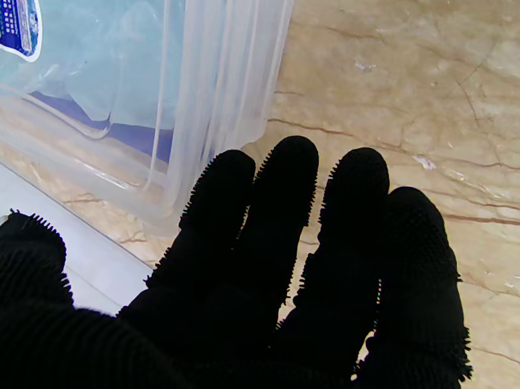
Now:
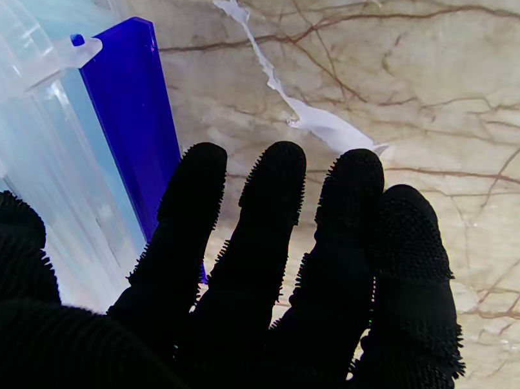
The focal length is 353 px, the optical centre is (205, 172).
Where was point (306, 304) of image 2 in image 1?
on the gripper
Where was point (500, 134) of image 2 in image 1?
out of view
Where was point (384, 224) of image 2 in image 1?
on the gripper
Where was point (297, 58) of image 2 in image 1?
out of view
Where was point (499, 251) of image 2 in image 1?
out of view
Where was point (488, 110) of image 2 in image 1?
out of view
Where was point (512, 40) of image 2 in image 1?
out of view
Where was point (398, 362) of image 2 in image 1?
on the gripper
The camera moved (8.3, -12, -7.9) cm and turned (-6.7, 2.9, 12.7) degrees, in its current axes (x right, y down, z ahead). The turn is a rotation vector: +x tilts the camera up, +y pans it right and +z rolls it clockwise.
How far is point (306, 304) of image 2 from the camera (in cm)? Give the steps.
Match in image 1: it moves with the camera, so can't triangulate
Estimated depth ≈ 10.0 cm
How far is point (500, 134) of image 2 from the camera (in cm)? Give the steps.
Match in image 1: out of view, so can't triangulate
Estimated depth ≈ 11.5 cm
